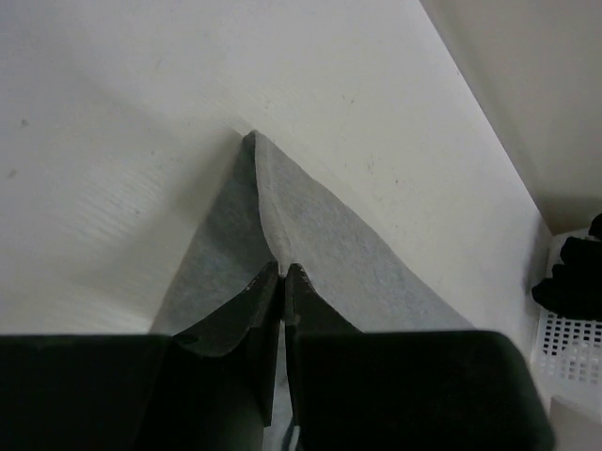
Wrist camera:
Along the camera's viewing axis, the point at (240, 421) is 6cm out.
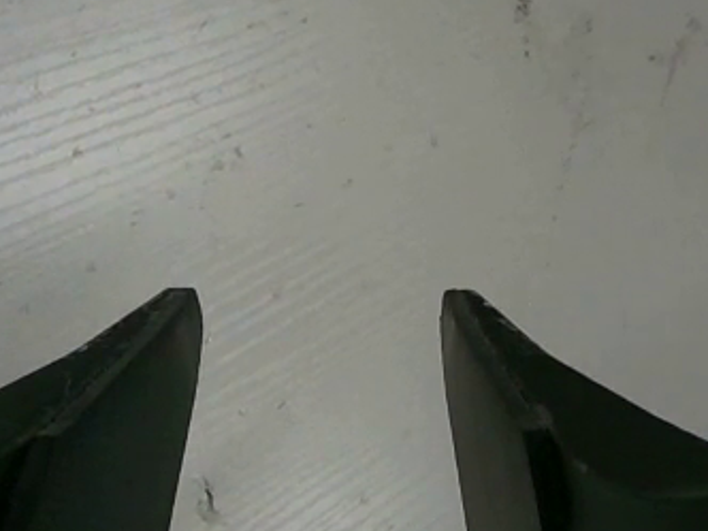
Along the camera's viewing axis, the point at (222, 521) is 21cm out.
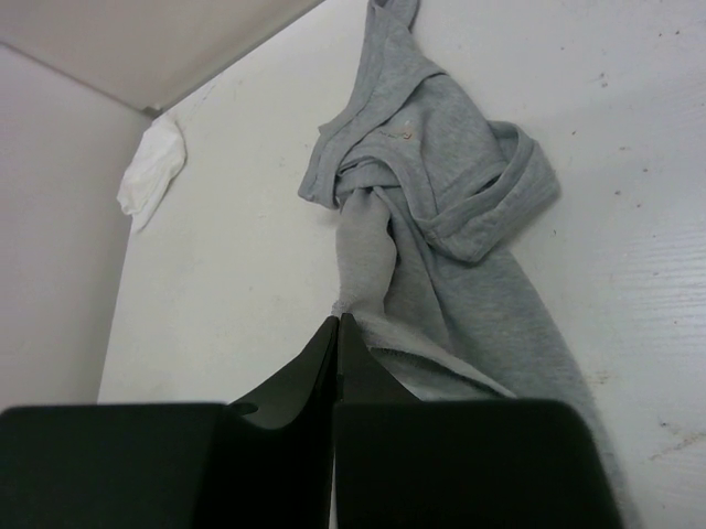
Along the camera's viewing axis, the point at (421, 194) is 33cm out.
